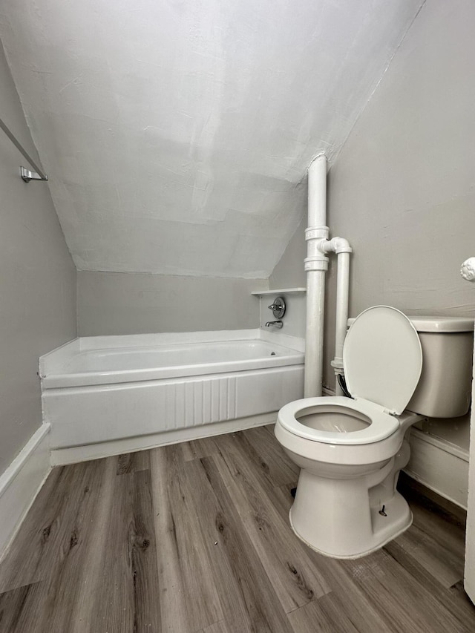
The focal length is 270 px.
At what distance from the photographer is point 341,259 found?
1.64 meters

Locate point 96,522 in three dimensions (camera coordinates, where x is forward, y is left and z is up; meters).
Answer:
(1.08, 0.57, -0.83)

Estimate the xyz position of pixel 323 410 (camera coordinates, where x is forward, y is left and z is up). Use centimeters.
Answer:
(123, -39, -43)

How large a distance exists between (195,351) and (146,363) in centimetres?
44

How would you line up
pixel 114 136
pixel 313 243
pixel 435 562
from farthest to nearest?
1. pixel 313 243
2. pixel 114 136
3. pixel 435 562

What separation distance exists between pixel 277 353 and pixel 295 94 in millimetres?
1780

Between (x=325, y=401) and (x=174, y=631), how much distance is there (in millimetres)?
900

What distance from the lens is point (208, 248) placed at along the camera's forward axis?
2311mm

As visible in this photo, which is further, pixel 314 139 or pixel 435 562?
pixel 314 139

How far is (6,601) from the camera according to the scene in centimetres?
80

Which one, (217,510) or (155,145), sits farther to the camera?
(155,145)

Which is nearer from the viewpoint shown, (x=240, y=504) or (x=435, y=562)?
(x=435, y=562)

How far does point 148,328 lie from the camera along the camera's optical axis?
7.89 feet

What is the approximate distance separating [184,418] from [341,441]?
106 cm

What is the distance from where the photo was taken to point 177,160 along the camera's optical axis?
165 centimetres

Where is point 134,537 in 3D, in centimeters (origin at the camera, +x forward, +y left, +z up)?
(101, 39, -84)

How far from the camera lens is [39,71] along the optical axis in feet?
3.97

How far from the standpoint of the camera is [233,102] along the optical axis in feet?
4.78

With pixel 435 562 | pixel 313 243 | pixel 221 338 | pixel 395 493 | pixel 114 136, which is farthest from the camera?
pixel 221 338

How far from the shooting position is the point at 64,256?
1.90 metres

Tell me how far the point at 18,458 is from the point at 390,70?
2596 millimetres

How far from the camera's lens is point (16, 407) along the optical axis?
1.14m

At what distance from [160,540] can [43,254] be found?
1502mm
